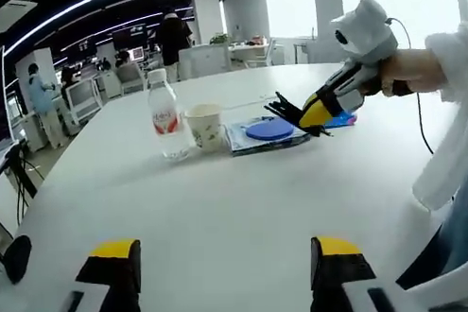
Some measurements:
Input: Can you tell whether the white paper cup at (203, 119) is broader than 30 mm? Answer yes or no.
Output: yes
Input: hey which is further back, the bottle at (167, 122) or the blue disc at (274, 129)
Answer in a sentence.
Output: Given the bottle at (167, 122) and the blue disc at (274, 129), the farther one from the lens is the blue disc.
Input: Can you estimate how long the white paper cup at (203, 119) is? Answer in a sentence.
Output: Tip to tip, the white paper cup at (203, 119) measures about 98 mm.
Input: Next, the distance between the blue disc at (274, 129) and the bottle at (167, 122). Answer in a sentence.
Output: The real-world distance between the blue disc at (274, 129) and the bottle at (167, 122) is approximately 223 mm.
